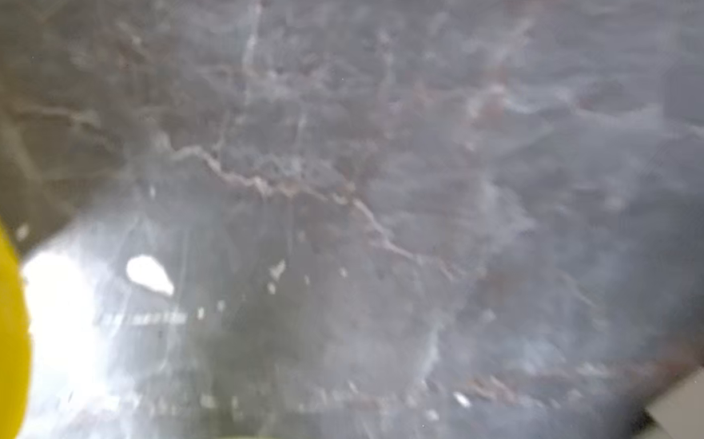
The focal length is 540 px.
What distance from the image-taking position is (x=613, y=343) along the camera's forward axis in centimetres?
12.9

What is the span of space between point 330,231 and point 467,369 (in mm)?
48

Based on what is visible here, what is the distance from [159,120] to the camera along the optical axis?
7.6 cm

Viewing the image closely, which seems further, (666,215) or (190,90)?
(666,215)

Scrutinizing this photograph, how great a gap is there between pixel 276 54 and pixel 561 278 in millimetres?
71

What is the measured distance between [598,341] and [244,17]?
99mm

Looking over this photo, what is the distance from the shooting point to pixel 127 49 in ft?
0.232

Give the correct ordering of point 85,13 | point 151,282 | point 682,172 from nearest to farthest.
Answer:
point 85,13, point 151,282, point 682,172

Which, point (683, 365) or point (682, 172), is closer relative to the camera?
point (682, 172)

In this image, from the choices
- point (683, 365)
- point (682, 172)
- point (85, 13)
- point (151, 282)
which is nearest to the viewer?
point (85, 13)

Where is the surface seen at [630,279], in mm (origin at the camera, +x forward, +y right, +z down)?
(121, 54, 12)

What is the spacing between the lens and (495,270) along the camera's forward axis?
109mm

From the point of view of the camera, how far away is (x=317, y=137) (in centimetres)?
8.6

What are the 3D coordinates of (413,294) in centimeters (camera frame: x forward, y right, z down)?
(10.6, 1.1, 1.4)

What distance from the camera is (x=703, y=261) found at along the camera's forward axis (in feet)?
0.406

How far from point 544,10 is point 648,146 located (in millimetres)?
33

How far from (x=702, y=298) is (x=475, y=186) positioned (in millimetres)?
63

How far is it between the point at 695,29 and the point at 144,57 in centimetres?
8.3

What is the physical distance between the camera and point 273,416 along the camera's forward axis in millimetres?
112

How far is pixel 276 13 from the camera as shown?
2.97 inches

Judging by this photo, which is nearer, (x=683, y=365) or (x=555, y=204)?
(x=555, y=204)

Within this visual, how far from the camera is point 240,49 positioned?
0.076 meters

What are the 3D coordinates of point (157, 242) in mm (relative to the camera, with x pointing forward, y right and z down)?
(85, -33, 3)
